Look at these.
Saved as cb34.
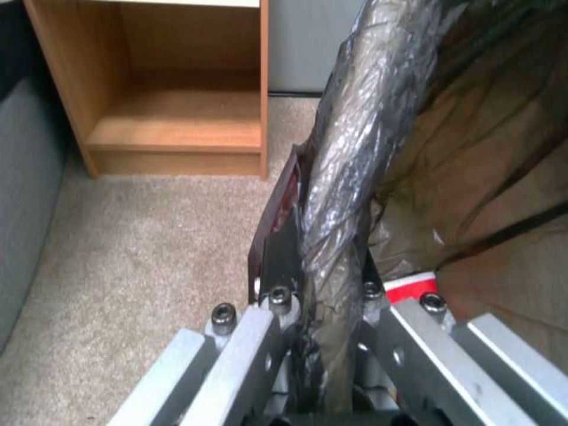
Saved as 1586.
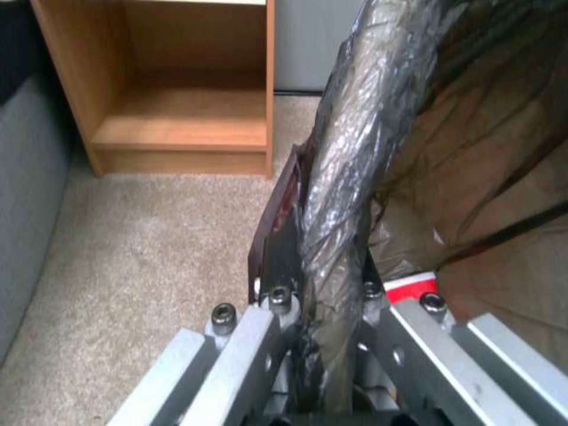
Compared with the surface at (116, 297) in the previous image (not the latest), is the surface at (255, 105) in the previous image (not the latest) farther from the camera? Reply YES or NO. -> YES
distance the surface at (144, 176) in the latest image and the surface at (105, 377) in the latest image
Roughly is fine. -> roughly 36 centimetres
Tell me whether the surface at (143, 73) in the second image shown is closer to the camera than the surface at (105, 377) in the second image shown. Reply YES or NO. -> NO
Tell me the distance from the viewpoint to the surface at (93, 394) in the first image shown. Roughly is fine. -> roughly 40 centimetres
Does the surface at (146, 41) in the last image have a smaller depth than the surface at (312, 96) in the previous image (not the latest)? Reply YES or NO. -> YES
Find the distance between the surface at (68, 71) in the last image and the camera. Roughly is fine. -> roughly 54 centimetres
